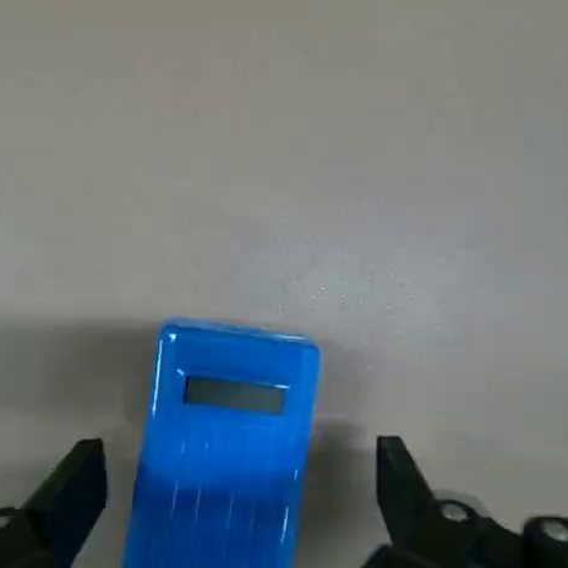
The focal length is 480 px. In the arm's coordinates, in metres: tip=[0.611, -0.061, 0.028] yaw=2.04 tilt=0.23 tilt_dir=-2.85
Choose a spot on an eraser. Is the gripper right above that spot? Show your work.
Eraser: at (225, 440)
Where the gripper would land: (244, 442)
Error right in the picture ≈ -0.005 m
Error up in the picture ≈ 0.003 m
Picture right, in the arm's axes = (cos(yaw), sin(yaw)) = (cos(2.04), sin(2.04)) = (-0.452, 0.892)
Picture up, in the arm's axes = (-sin(yaw), cos(yaw)) = (-0.892, -0.452)
Move = error right × picture right + error up × picture up = -0.005 × (-0.452, 0.892) + 0.003 × (-0.892, -0.452) = (0.000, -0.006) m
New position = tip + move = (0.611, -0.061) + (0.000, -0.006) = (0.611, -0.067) m
Distance to move = √(0.000² + (-0.006)²) = 0.006 m
Lined up (within 0.02 m)? 0.006 < 0.02, so yes
